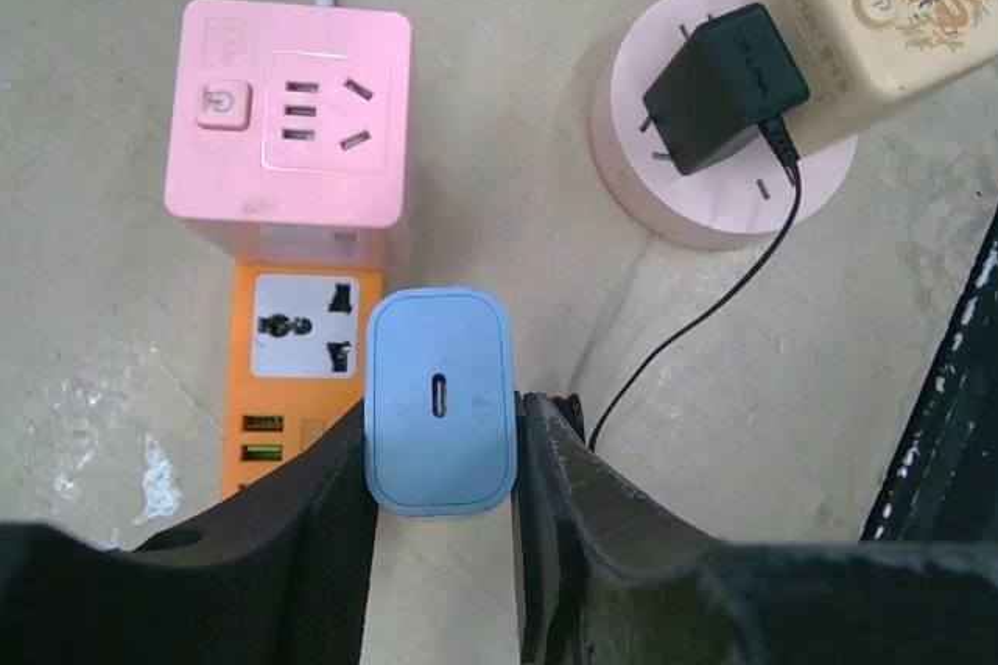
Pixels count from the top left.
Set the gripper width for the blue charger at (441, 401): how wide is it? A rough figure will do. -> roughly 1 inch
How far off is the orange USB strip at (293, 334) from whoever took this picture? A rough figure will do. -> It's 9 inches away.
How do the blue charger at (441, 401) and the pink adapter at (284, 186) compare, which is closer to the camera? -> The blue charger.
